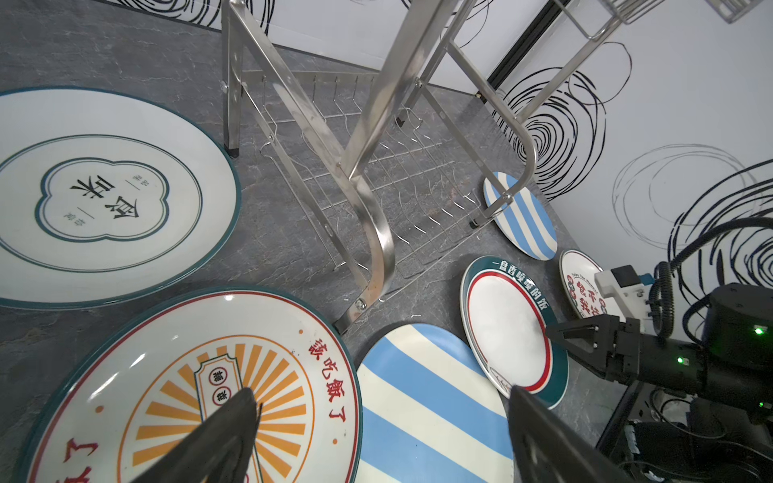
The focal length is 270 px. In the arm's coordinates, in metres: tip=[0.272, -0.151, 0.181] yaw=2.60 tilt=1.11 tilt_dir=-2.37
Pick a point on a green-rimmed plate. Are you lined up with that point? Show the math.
Green-rimmed plate: pixel (508, 314)
Spot straight below the gripper: (286, 421)
Gap right in the image ≈ 0.305 m
Gap up in the image ≈ 0.133 m
Image right, in the arm's axes = (cos(yaw), sin(yaw)) = (cos(2.60), sin(2.60)) = (-0.857, 0.516)
Image up, in the arm's axes = (-sin(yaw), cos(yaw)) = (-0.516, -0.857)
Move = gap right × image right + gap up × image up = 0.305 × (-0.857, 0.516) + 0.133 × (-0.516, -0.857) = (-0.330, 0.043) m
Goal = tip + move = (0.272, -0.151) + (-0.330, 0.043) = (-0.058, -0.108) m
Length of the move = √((-0.330)² + 0.043²) = 0.333 m
Lined up (within 0.02 m)? 0.333 ≥ 0.02, so no
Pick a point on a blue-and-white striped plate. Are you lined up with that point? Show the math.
Blue-and-white striped plate: pixel (436, 435)
Spot straight below the gripper: (286, 421)
Gap right in the image ≈ 0.153 m
Gap up in the image ≈ -0.010 m
Image right, in the arm's axes = (cos(yaw), sin(yaw)) = (cos(2.60), sin(2.60)) = (-0.857, 0.516)
Image up, in the arm's axes = (-sin(yaw), cos(yaw)) = (-0.516, -0.857)
Move = gap right × image right + gap up × image up = 0.153 × (-0.857, 0.516) + (-0.010) × (-0.516, -0.857) = (-0.126, 0.088) m
Goal = tip + move = (0.272, -0.151) + (-0.126, 0.088) = (0.146, -0.063) m
Length of the move = √((-0.126)² + 0.088²) = 0.154 m
Lined up (within 0.02 m)? 0.154 ≥ 0.02, so no
